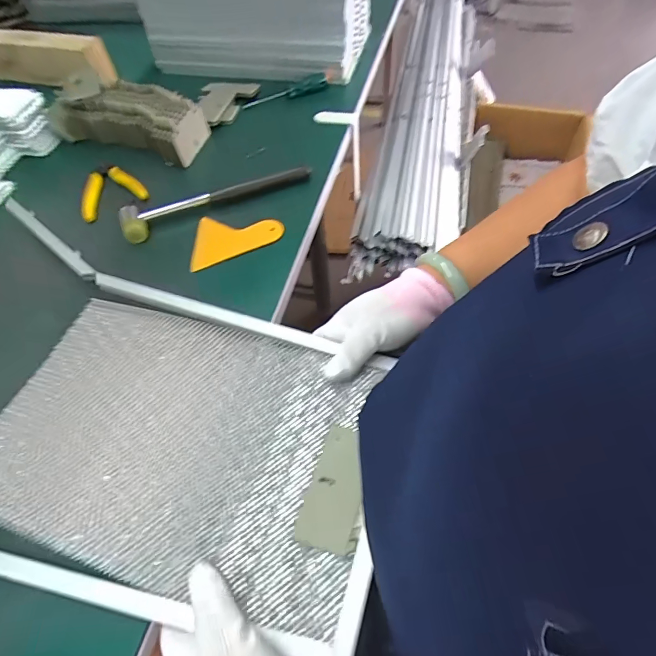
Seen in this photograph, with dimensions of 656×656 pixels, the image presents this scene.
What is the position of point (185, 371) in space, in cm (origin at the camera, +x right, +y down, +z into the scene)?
(-13.3, 4.1, 37.4)

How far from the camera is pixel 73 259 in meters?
0.430

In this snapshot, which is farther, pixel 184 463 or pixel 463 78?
pixel 463 78

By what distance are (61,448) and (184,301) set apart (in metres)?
0.160

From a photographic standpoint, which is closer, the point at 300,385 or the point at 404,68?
the point at 300,385

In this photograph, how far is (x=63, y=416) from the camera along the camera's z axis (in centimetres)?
35.4

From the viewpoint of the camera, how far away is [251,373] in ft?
1.190

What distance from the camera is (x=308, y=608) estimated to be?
0.826ft

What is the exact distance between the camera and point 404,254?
25.05 inches

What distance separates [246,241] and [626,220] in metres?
0.391

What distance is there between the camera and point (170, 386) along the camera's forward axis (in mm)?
369

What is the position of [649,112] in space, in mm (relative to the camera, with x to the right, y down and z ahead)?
(185, -124, 231)

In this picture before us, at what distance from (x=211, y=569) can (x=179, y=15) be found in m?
0.789

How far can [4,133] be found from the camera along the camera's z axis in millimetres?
561

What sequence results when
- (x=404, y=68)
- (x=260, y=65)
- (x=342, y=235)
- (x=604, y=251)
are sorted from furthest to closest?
(x=342, y=235)
(x=404, y=68)
(x=260, y=65)
(x=604, y=251)

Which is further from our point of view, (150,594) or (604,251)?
(150,594)

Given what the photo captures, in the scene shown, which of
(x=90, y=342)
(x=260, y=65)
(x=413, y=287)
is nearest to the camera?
(x=413, y=287)

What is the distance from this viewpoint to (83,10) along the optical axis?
0.920m

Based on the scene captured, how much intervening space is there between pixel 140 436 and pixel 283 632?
0.195 meters

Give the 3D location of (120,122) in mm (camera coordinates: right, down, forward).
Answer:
(-287, -284, 556)

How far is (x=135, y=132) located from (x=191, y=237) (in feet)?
0.587

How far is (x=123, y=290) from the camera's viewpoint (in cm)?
40.1

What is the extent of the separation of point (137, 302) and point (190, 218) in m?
0.154
